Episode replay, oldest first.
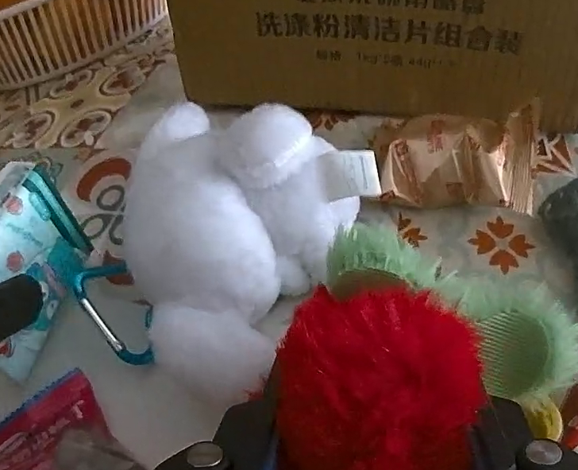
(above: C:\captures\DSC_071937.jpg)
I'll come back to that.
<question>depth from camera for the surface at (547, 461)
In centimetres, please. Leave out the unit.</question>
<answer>6.8</answer>
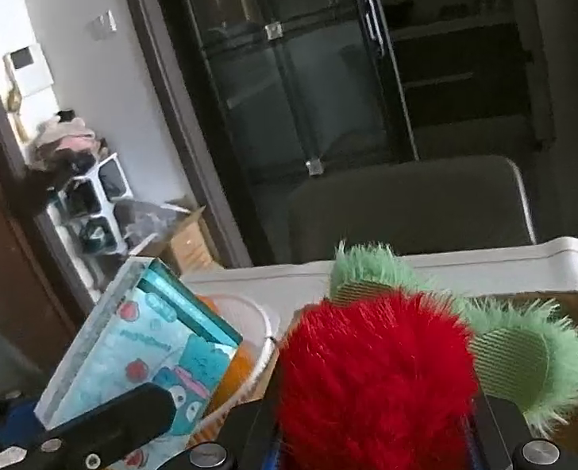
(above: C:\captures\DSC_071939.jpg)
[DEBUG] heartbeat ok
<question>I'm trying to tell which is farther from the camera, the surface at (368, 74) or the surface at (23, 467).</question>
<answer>surface at (368, 74)</answer>
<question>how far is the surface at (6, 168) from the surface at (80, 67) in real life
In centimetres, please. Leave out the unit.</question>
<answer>50.0</answer>
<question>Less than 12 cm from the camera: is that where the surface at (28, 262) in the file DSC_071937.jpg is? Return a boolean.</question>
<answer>False</answer>
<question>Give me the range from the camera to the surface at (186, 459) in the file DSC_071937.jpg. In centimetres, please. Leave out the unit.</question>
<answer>8.0</answer>
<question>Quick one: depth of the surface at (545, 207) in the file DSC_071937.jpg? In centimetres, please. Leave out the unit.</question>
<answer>19.2</answer>
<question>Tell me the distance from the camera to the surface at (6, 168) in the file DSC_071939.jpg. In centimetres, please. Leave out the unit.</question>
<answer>174.4</answer>
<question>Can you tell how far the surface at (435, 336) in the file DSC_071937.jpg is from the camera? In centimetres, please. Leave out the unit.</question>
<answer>9.5</answer>
